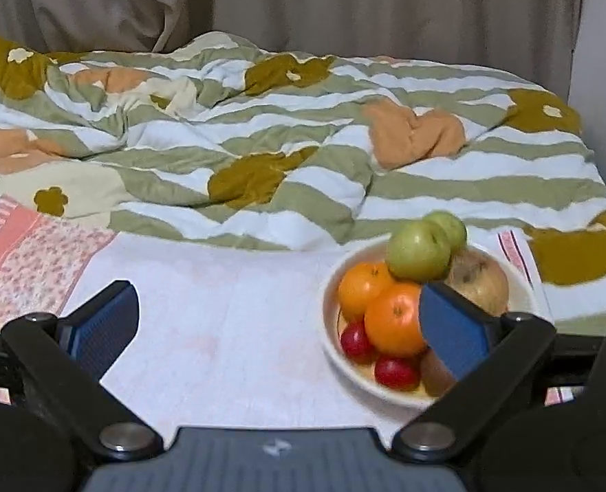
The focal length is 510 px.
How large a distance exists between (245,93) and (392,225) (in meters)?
0.58

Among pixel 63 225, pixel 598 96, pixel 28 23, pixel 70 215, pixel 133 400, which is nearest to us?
pixel 133 400

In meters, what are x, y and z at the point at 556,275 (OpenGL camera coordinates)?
(0.348, -0.050, -0.649)

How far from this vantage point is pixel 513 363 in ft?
0.26

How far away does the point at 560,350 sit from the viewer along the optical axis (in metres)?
0.09

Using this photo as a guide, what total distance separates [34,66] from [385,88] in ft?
2.88

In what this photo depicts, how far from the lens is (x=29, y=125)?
104.0 cm

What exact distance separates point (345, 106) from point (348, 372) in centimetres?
85.6

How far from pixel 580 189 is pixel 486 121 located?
0.29 metres

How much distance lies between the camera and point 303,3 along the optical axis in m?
1.42

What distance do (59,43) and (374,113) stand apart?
1062mm

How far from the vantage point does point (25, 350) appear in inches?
3.14

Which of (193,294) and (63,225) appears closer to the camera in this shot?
(193,294)

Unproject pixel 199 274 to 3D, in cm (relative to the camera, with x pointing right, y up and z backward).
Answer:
(-10.6, -3.1, -52.5)

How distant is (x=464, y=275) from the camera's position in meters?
0.43

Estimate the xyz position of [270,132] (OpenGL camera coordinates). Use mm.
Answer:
(-67, 239, -1061)

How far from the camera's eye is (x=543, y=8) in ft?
4.28

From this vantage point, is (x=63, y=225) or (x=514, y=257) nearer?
(x=514, y=257)

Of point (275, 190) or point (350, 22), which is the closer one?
point (275, 190)

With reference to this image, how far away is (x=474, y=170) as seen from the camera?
96.1 cm

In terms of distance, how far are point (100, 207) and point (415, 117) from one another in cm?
67.8

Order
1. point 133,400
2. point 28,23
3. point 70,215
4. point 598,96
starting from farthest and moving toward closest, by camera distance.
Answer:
point 28,23 > point 598,96 > point 70,215 > point 133,400

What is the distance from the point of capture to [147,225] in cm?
86.8
